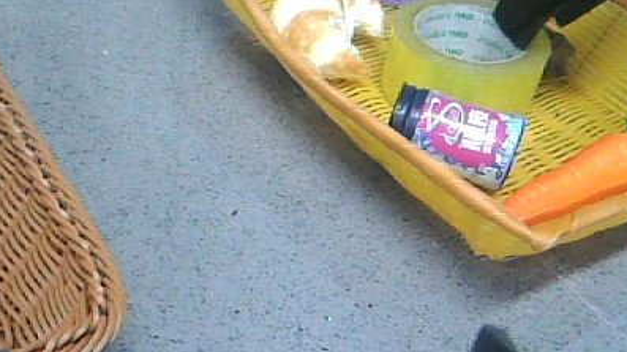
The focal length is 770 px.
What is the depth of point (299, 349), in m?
0.389
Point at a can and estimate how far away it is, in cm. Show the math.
Pixel: (457, 133)
Endpoints: (394, 119), (513, 154)
Span in the image = sqrt((513 - 394)^2 + (154 - 119)^2) = 124 px
True span ≈ 7.4 cm
Depth = focal length * true span / span in the image = 770 * 7.4 / 124 = 46.0 cm
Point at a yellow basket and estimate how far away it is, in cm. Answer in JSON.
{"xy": [581, 223], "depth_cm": 37.7}
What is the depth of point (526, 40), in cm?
54.1
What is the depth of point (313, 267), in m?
0.433
